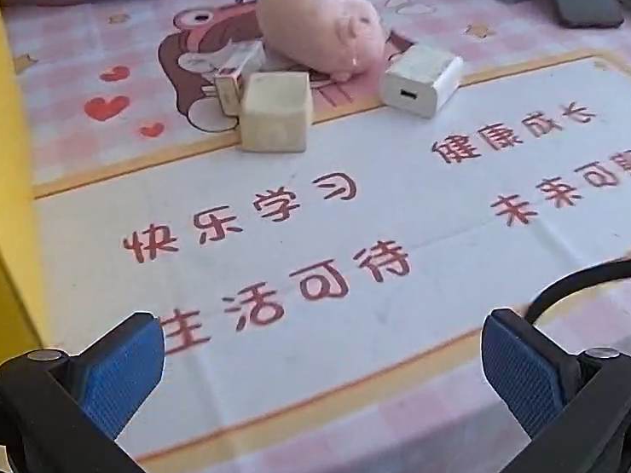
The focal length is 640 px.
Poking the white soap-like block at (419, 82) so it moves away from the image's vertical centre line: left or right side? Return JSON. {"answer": "left"}
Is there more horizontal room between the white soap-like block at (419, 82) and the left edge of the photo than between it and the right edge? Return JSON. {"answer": "yes"}
